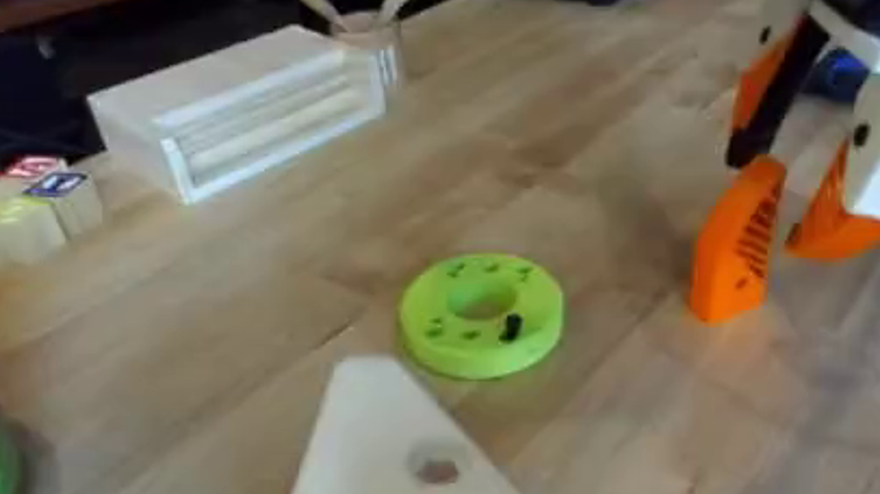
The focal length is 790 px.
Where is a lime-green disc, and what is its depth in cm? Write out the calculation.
Position in the image: (482, 313)
Endpoints: (399, 316), (562, 316)
Size in pixels = 562 - 399 = 163 px
Physical size ~ 8.8 cm
Distance = focal length * physical size / size in pixels = 790 * 8.8 / 163 = 42.7 cm
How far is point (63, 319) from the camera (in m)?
0.47
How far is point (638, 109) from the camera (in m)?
0.66
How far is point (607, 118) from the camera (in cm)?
64.6
